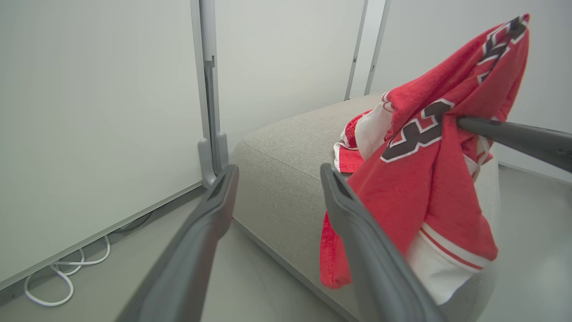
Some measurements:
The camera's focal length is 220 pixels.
distance from camera to the spot at pixel x=510, y=212? -> ~814 millimeters
From the camera's point of view, is the spot at pixel x=93, y=169 or the spot at pixel x=212, y=15 farther away? -> the spot at pixel x=212, y=15
Tell me the distance between the camera and the spot at pixel x=111, y=183. -> ~550 millimeters
Camera-to-spot at pixel x=62, y=271 range? -> ~530 millimeters
Estimate the camera's range to the spot at pixel x=234, y=264. -> ~601 millimeters
What's the depth to the spot at pixel x=407, y=203? -> ~203 millimeters
dist the spot at pixel x=510, y=212 to the spot at pixel x=62, y=271? -> ~1493 millimeters
